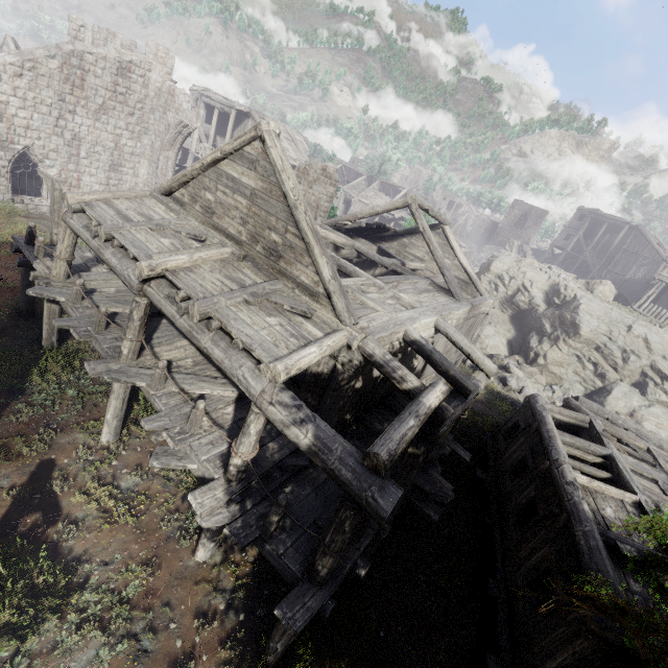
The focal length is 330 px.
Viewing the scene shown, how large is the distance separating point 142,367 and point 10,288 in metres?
10.6

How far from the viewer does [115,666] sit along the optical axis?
5.86 m

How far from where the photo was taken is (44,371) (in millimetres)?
10836

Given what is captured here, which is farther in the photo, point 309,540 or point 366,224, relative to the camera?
point 366,224

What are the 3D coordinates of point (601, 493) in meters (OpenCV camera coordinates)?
(7.48, 4.45, 9.34)

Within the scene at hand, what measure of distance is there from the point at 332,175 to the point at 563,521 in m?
18.5

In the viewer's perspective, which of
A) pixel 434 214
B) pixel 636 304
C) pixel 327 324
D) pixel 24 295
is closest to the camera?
pixel 327 324

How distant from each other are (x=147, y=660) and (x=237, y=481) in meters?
3.34

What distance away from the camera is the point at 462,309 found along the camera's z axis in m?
13.6

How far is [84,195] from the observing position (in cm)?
961

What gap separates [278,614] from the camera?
17.1ft

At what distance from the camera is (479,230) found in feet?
212

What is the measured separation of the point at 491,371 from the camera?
1021 cm

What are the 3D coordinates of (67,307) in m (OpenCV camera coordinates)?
(-7.69, -0.77, 9.63)

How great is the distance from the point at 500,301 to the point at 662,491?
18.7 metres

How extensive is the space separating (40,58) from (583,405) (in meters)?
32.4

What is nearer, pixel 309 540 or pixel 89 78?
pixel 309 540

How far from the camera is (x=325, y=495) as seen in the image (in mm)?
7348

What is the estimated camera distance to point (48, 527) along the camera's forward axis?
23.8 feet

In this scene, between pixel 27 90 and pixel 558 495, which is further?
pixel 27 90

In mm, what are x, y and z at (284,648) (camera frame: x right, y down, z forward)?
(-936, 5944, 6309)

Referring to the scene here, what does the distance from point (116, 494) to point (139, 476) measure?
0.65m

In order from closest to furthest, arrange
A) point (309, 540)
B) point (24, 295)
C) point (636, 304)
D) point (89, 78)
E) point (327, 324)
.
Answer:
1. point (309, 540)
2. point (327, 324)
3. point (24, 295)
4. point (89, 78)
5. point (636, 304)
